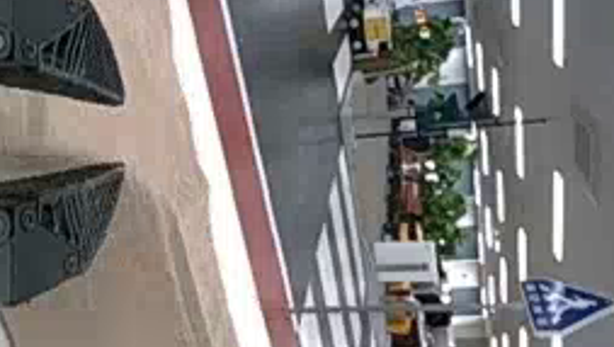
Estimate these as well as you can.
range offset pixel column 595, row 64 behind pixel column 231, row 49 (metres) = 1.9
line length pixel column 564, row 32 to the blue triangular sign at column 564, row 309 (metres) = 3.8
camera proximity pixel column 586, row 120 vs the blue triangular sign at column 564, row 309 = blue triangular sign at column 564, row 309
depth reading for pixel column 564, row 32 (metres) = 5.8
